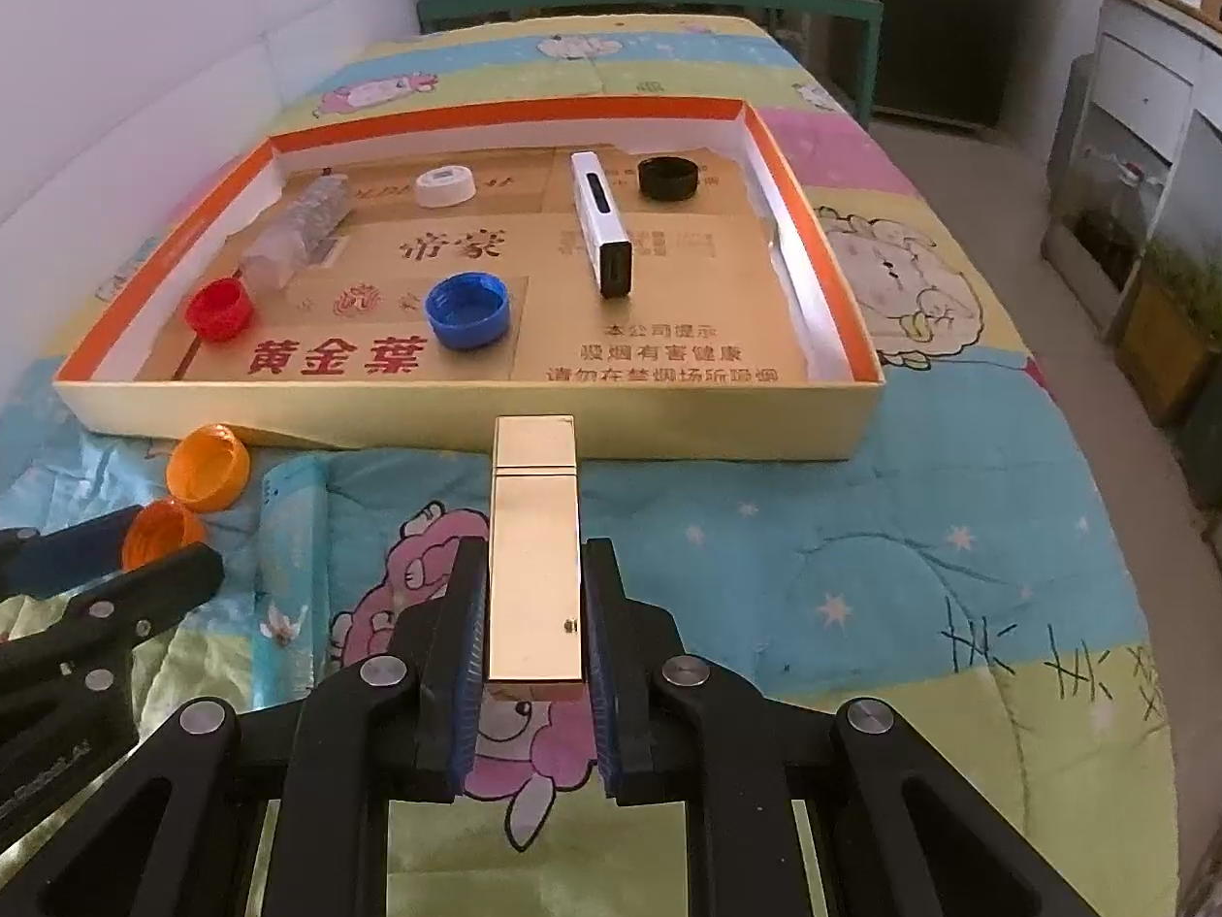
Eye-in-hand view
In the photo, the shallow orange-rimmed cardboard tray at (456, 418) appears, relative to the black cap at (669, 177), more to the left.
the depth move for the gold lighter at (534, 560) to reach the shallow orange-rimmed cardboard tray at (456, 418), relative to the camera, is farther
Pushing the black cap at (669, 177) to the shallow orange-rimmed cardboard tray at (456, 418) moves it, in depth from the camera, closer
the depth move for the white lighter at (601, 220) to reach the gold lighter at (534, 560), relative to the camera, is closer
Vertical direction of the gold lighter at (534, 560) from the black cap at (669, 177) in the frame: down
